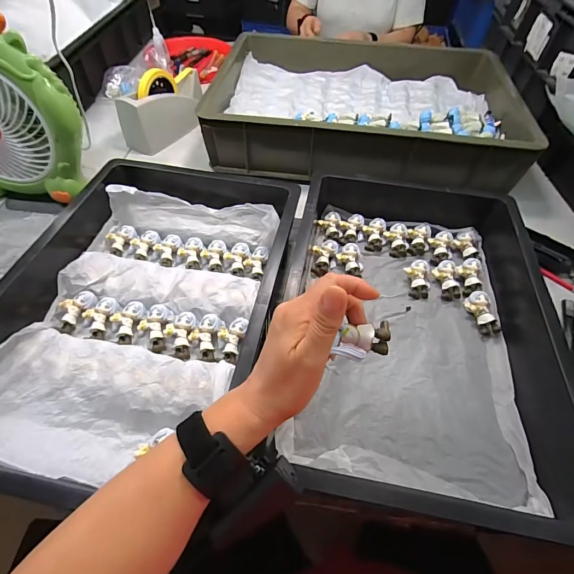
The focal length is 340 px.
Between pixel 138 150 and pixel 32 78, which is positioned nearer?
pixel 32 78

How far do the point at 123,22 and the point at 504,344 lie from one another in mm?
1114

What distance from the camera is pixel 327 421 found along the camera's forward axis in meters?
0.385

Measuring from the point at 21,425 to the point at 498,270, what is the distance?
639 mm

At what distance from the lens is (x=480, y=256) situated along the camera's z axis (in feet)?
1.755

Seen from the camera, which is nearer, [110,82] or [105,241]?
[105,241]

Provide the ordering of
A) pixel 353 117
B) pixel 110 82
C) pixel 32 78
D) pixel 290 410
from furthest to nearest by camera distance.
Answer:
pixel 110 82
pixel 353 117
pixel 32 78
pixel 290 410

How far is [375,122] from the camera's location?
0.652 metres

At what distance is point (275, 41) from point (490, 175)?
1.857 ft

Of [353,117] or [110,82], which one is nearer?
[353,117]

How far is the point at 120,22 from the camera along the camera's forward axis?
2.848 ft

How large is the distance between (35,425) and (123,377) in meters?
0.095

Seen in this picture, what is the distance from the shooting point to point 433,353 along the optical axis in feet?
1.481

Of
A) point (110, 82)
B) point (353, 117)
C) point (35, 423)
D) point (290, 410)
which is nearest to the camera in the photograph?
point (290, 410)

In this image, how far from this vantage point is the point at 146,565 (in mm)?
212

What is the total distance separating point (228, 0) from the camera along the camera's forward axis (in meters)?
1.792

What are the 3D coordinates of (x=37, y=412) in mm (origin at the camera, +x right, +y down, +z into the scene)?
(-261, 132, 360)

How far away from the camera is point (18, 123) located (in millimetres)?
501

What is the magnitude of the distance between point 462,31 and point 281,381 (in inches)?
82.49

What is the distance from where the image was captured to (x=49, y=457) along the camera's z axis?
0.336 metres

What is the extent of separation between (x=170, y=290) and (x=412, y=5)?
1.105 metres

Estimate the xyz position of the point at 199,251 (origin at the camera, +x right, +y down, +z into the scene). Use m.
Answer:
(-0.129, -0.053, 0.506)

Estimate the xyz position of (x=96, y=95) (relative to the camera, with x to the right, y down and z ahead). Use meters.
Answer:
(-0.437, -0.439, 0.786)
